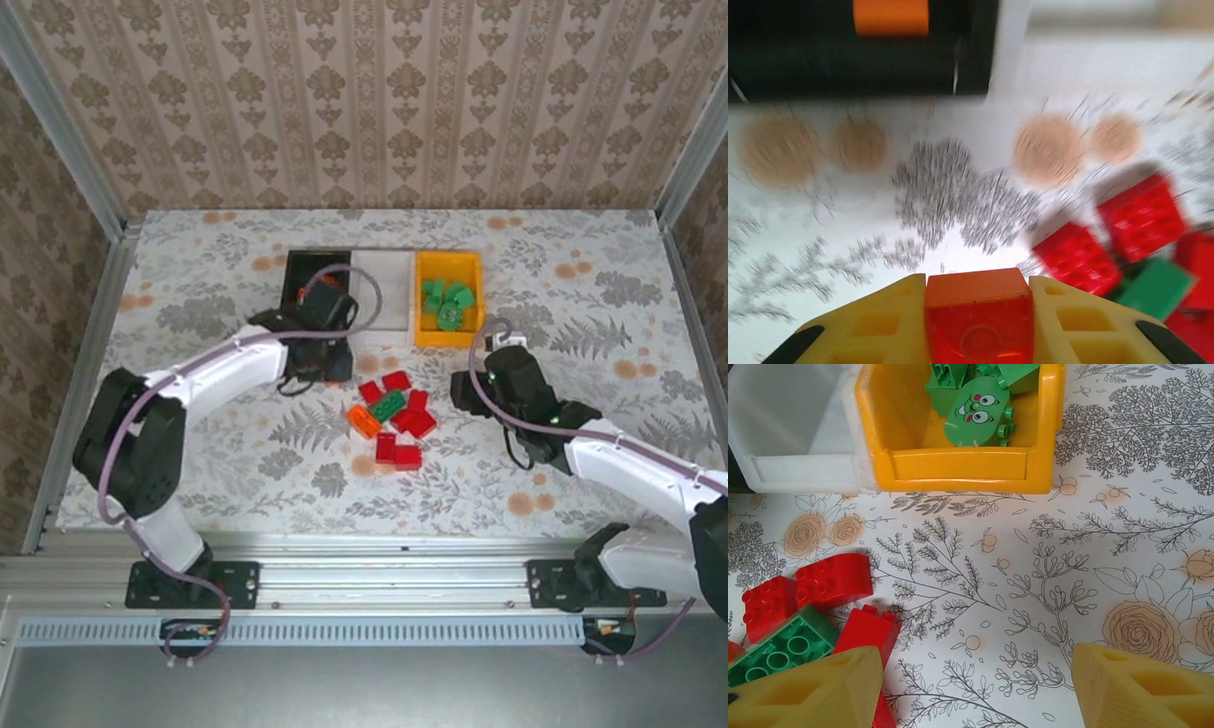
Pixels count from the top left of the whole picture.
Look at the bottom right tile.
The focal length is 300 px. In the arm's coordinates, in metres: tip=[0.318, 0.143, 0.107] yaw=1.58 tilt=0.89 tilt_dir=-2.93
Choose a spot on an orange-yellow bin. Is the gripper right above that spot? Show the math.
Orange-yellow bin: at (963, 470)
Spot straight below the gripper: (1014, 667)
Offset right in the picture ≈ -0.018 m
Offset up in the picture ≈ 0.115 m
Picture right, in the arm's axes = (cos(yaw), sin(yaw)) = (cos(1.58), sin(1.58)) = (-0.009, 1.000)
Picture up, in the arm's axes = (-sin(yaw), cos(yaw)) = (-1.000, -0.009)
Move = offset right × picture right + offset up × picture up = -0.018 × (-0.009, 1.000) + 0.115 × (-1.000, -0.009) = (-0.115, -0.019) m
Target = tip + move = (0.318, 0.143) + (-0.115, -0.019) = (0.203, 0.124) m
Length of the move = √((-0.115)² + (-0.019)²) = 0.117 m
Lined up (within 0.02 m)? 0.117 ≥ 0.02, so no
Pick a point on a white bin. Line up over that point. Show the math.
White bin: at (796, 432)
Spot straight below the gripper: (1014, 667)
Offset right in the picture ≈ -0.180 m
Offset up in the picture ≈ 0.203 m
Picture right, in the arm's axes = (cos(yaw), sin(yaw)) = (cos(1.58), sin(1.58)) = (-0.009, 1.000)
Picture up, in the arm's axes = (-sin(yaw), cos(yaw)) = (-1.000, -0.009)
Move = offset right × picture right + offset up × picture up = -0.180 × (-0.009, 1.000) + 0.203 × (-1.000, -0.009) = (-0.201, -0.182) m
Target = tip + move = (0.318, 0.143) + (-0.201, -0.182) = (0.117, -0.039) m
Length of the move = √((-0.201)² + (-0.182)²) = 0.271 m
Lined up to begin with (within 0.02 m)? 0.271 ≥ 0.02, so no
